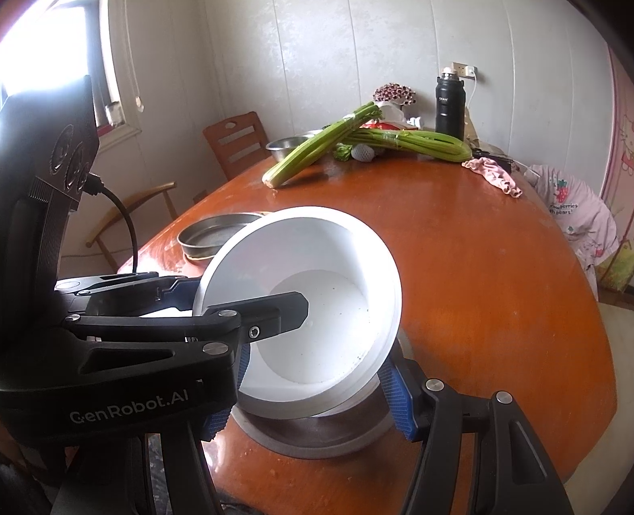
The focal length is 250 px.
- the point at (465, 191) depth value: 458 millimeters
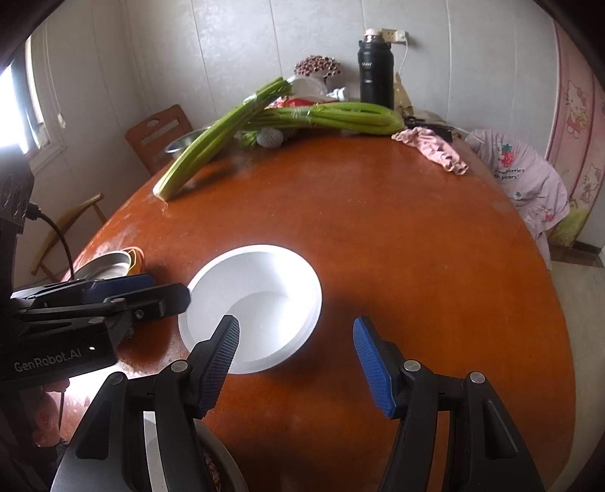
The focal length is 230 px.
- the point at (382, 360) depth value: 75 millimeters
